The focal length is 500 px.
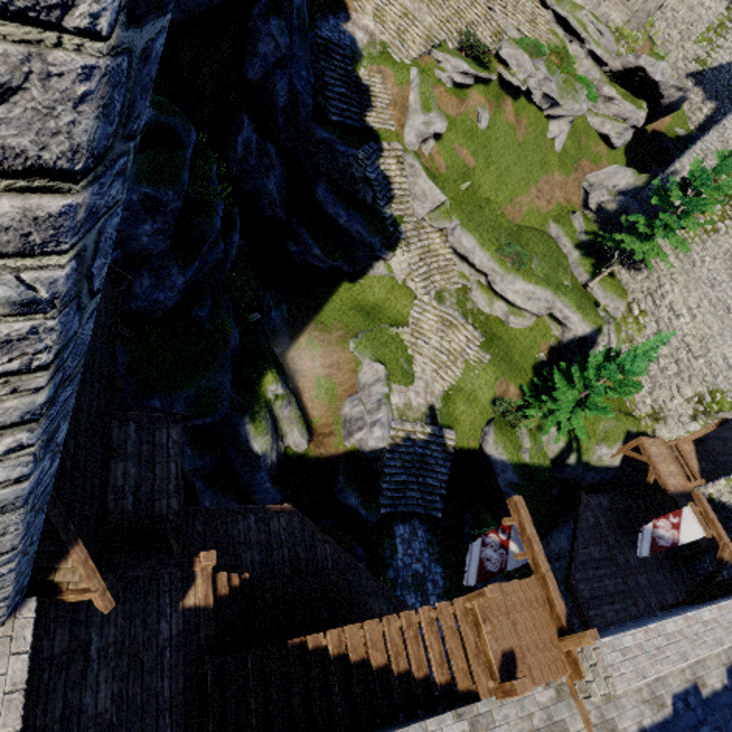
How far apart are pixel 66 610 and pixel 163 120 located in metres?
12.0

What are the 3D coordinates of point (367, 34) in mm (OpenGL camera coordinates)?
(135, 17232, -25795)

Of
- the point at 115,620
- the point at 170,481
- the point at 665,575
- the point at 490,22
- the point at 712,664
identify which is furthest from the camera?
the point at 490,22

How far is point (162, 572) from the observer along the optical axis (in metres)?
10.4

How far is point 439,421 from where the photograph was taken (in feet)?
81.0

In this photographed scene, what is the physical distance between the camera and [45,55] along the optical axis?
48.6 inches

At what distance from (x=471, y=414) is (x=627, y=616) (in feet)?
36.6

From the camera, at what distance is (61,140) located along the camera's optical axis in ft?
4.70

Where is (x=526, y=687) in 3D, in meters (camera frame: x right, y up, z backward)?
(3.03, -6.05, -9.30)

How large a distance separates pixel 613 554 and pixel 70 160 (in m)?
27.1

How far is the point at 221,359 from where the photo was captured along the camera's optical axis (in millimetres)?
17099

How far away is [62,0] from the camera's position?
1.16 metres

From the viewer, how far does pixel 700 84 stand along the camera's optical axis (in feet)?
139

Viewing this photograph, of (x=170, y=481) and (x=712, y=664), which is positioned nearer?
(x=170, y=481)

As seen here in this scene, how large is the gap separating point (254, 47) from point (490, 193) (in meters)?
15.5

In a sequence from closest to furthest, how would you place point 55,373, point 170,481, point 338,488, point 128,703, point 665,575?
point 55,373 < point 128,703 < point 170,481 < point 338,488 < point 665,575

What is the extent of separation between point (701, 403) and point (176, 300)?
27.7 metres

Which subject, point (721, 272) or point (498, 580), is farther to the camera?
point (721, 272)

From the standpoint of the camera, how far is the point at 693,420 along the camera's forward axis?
27404mm

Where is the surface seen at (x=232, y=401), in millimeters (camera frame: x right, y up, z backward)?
(-4822, -1293, -18246)

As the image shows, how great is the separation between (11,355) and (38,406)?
1.65ft

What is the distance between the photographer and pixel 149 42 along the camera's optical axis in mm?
1559

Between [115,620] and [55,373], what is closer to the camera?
[55,373]
